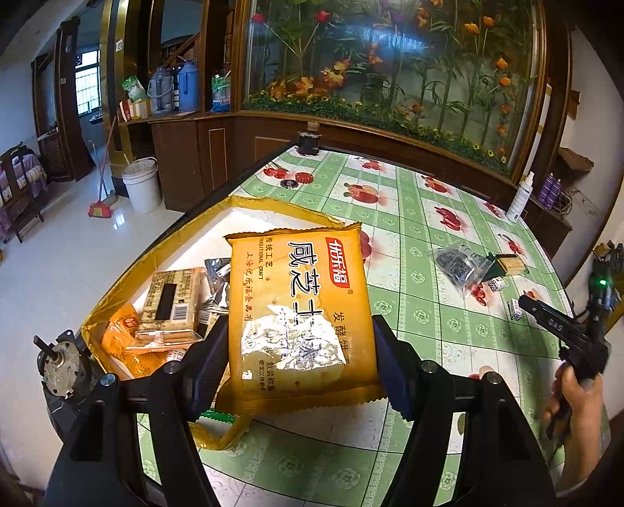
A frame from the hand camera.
Find the true width of the yellow cracker packet at 302,340.
Answer:
65 millimetres
